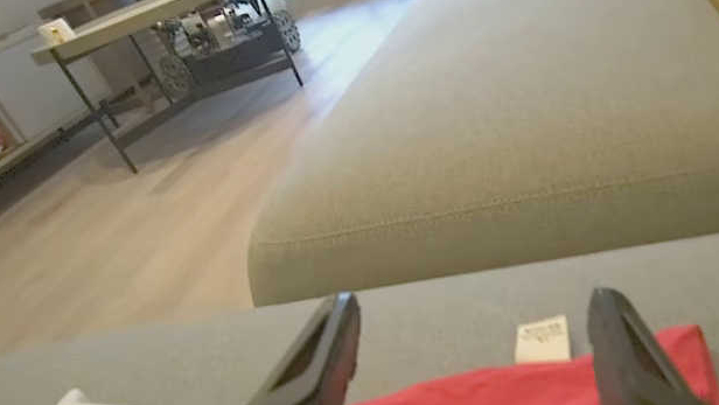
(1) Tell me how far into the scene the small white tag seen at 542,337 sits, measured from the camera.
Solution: 28 cm
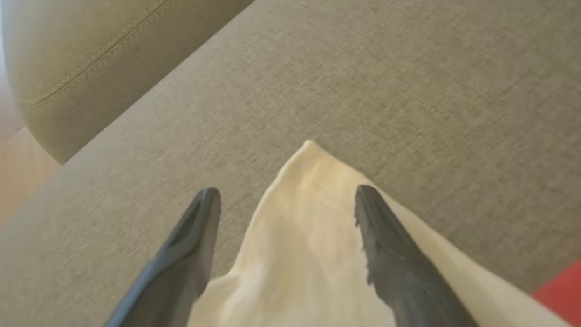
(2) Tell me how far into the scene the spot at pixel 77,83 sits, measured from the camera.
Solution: 33 cm
